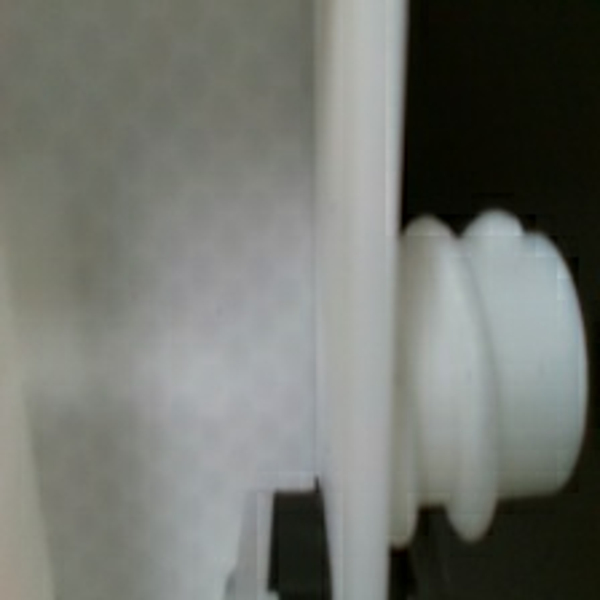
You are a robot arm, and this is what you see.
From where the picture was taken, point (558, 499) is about 10.6 centimeters away.
